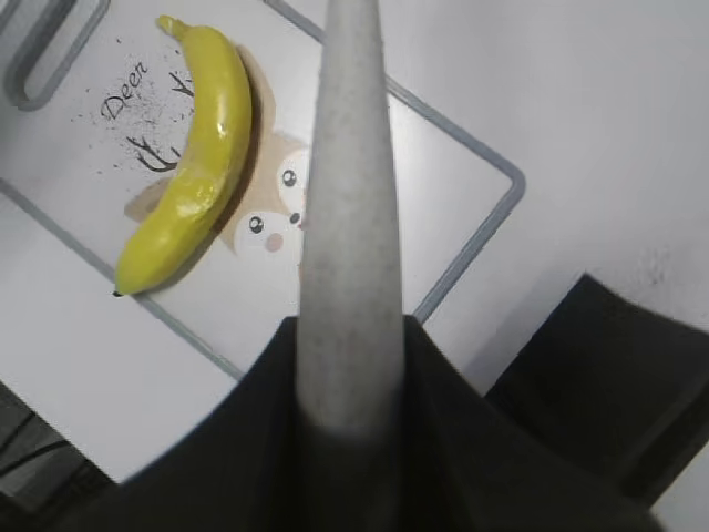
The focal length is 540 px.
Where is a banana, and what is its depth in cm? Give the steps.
Pixel: (171, 233)
Opposite edges: (171, 276), (212, 28)
Apparent size = sqrt((212 - 171)^2 + (276 - 28)^2) = 251 px
Physical size ≈ 16.0 cm
Depth = focal length * physical size / apparent size = 540 * 16.0 / 251 = 34.4 cm
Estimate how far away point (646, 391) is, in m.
0.24
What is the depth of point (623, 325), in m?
0.30
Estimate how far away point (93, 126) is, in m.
0.38
